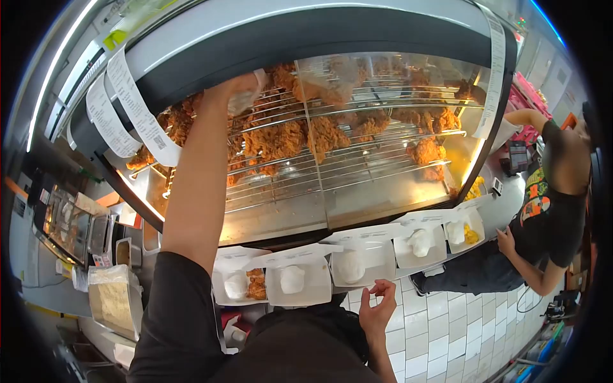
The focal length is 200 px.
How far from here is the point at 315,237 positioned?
48.9 centimetres

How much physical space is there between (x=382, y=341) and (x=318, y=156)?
0.426m

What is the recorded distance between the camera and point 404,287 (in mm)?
1139

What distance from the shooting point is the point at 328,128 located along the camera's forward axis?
0.363 metres

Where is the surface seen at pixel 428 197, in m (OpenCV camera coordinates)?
(0.367, -0.002, 0.491)

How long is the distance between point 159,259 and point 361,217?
0.454 m

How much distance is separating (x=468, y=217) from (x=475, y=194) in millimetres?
106

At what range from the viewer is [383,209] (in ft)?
1.630

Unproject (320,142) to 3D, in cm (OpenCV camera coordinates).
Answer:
(3.2, -10.3, 35.9)

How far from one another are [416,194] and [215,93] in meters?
0.547

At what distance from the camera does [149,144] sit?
0.697 ft

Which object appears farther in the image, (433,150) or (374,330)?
(433,150)

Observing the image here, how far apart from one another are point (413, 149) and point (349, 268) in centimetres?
39.4

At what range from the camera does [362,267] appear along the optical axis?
55.3 centimetres

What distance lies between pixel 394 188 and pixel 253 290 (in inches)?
20.83

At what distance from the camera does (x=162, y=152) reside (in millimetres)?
222

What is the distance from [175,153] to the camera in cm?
22.7

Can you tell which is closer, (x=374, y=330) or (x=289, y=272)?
(x=374, y=330)

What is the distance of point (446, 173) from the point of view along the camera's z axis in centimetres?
50.8

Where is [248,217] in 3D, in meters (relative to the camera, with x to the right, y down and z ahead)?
(-0.160, 0.058, 0.558)
